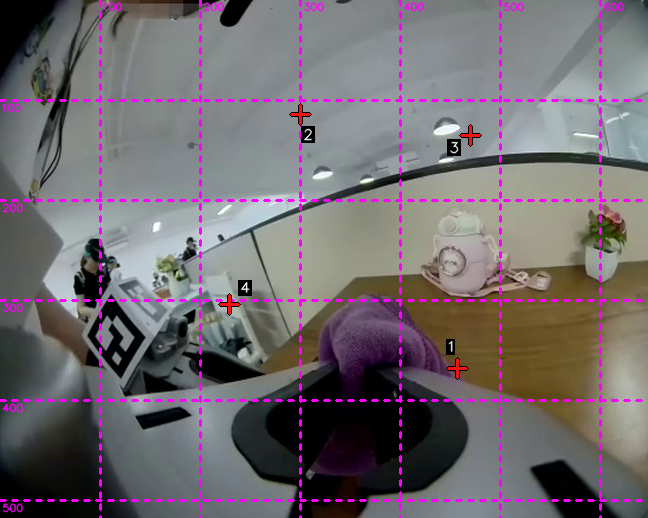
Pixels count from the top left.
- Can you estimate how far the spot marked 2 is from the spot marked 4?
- Roughly 157.7 inches.
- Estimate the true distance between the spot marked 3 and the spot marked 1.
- Roughly 220.8 inches.
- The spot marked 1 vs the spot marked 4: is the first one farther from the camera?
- No.
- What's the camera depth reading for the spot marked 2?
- Roughly 126.9 inches.
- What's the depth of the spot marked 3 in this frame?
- Roughly 121.5 inches.
